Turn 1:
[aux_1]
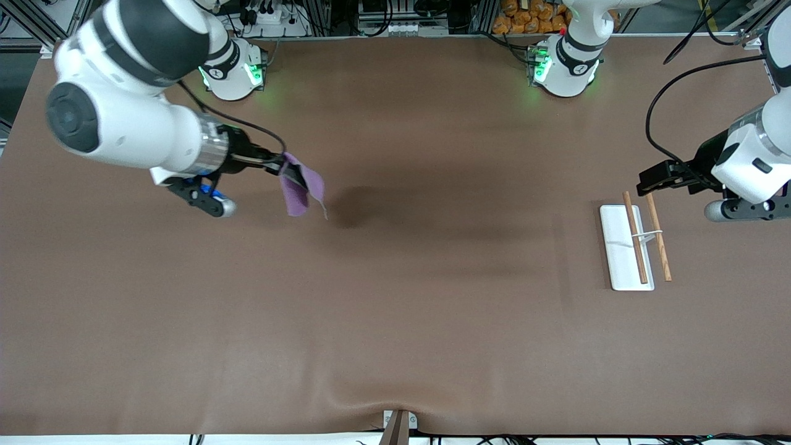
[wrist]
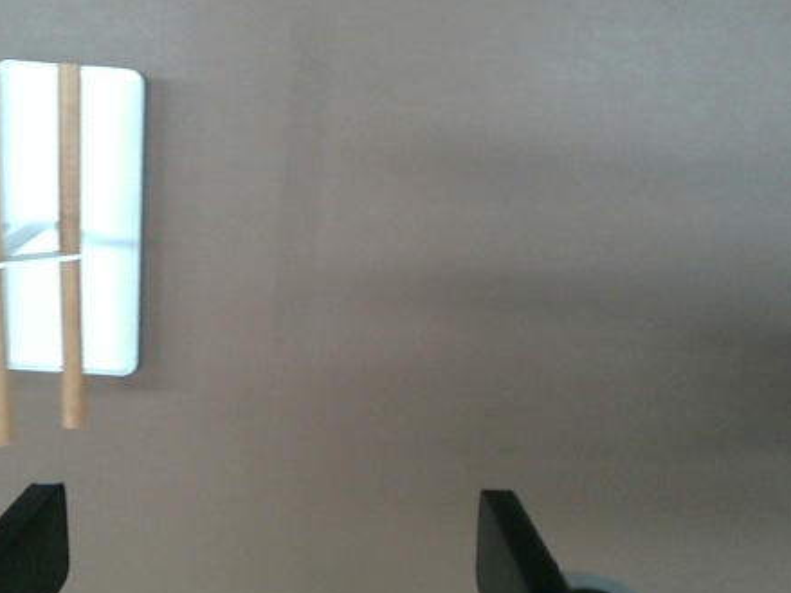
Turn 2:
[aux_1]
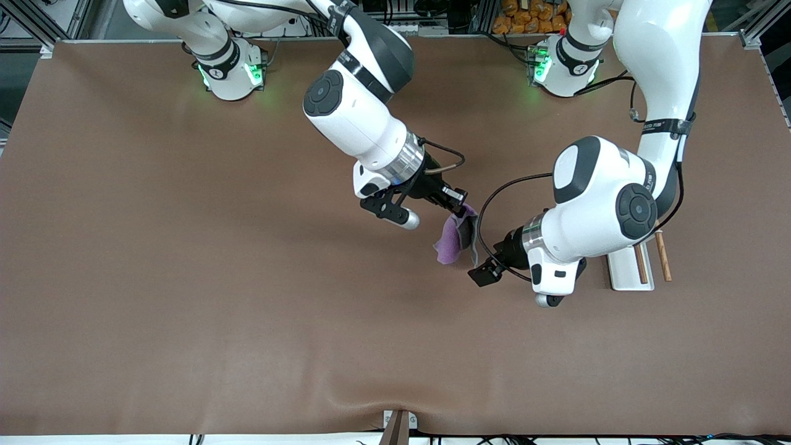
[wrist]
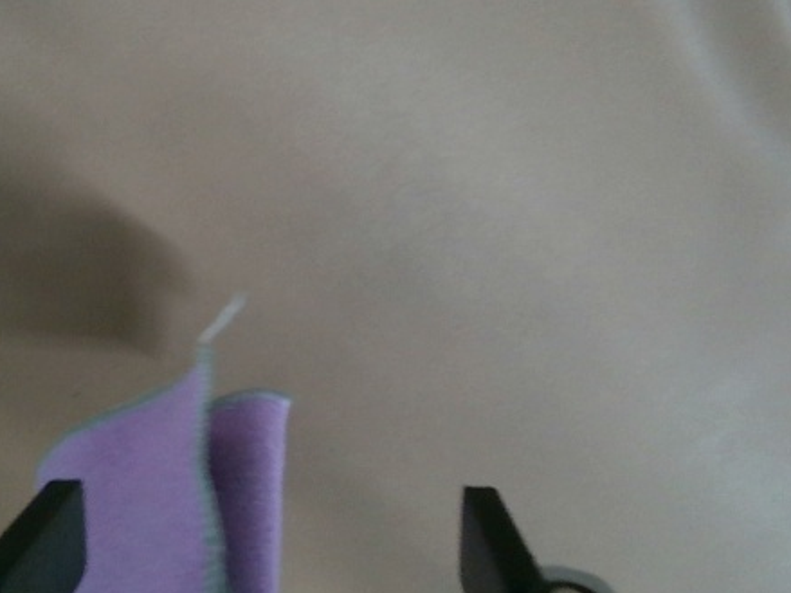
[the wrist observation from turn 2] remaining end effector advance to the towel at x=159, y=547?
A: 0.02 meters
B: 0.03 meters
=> B
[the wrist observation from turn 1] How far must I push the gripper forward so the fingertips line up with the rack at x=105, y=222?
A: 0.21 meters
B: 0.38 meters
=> B
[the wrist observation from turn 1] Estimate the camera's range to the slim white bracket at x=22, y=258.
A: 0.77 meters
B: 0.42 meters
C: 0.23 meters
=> B
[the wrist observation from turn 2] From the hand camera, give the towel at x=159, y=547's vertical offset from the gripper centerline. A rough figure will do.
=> Down by 0.02 meters
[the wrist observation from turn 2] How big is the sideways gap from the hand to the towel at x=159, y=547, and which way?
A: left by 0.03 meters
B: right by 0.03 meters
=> A
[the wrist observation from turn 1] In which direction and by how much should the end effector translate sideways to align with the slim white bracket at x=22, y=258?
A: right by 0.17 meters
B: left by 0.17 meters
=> B
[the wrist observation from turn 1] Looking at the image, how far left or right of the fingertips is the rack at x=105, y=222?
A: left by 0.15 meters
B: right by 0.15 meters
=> A
